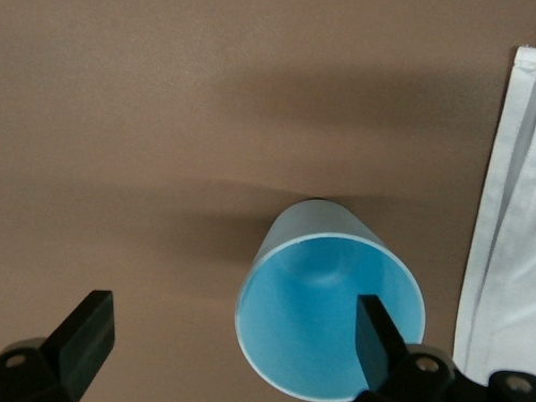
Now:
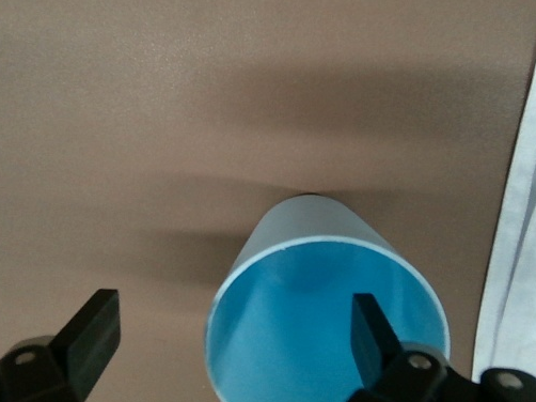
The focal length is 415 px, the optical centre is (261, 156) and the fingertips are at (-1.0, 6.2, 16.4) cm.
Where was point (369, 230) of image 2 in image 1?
[367, 230]
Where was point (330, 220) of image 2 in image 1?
[334, 221]
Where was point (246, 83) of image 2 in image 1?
[256, 83]
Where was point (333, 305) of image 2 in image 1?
[335, 292]
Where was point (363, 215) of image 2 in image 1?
[362, 217]
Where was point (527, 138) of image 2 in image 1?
[500, 154]
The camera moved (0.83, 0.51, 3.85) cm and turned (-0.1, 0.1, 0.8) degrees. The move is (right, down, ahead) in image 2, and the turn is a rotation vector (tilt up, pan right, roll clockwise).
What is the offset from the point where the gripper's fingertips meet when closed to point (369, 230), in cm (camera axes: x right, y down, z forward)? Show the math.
In image 1: (367, 230)
Lens distortion: small
With the camera's turn undone = (367, 230) rotated by (0.1, -0.1, -0.8) degrees = (367, 228)
Disparity in x = 367 - 369 = -2 px, too small to triangulate
Depth ~ 15.7 cm
Right of the camera = (x - centre x) * depth / focal length = (369 - 261) * 15.7 / 415 = 4.1 cm
Down from the camera = (y - centre y) * depth / focal length = (230 - 156) * 15.7 / 415 = 2.8 cm
Offset = (right, down, depth) - fingertips = (4.1, 2.8, 15.7) - (-1.0, 6.2, 16.4) = (5.1, -3.4, -0.7) cm
Between the fingers? no
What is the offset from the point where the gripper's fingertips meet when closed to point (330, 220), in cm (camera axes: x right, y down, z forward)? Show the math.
In image 1: (334, 221)
Lens distortion: small
With the camera's turn undone = (334, 221) rotated by (0.1, -0.1, -0.8) degrees = (334, 219)
Disparity in x = 334 - 330 = 4 px, too small to triangulate
Depth ~ 14.9 cm
Right of the camera = (x - centre x) * depth / focal length = (330 - 261) * 14.9 / 415 = 2.5 cm
Down from the camera = (y - centre y) * depth / focal length = (220 - 156) * 14.9 / 415 = 2.3 cm
Offset = (right, down, depth) - fingertips = (2.5, 2.3, 14.9) - (-1.0, 6.2, 16.4) = (3.5, -3.9, -1.5) cm
Between the fingers? no
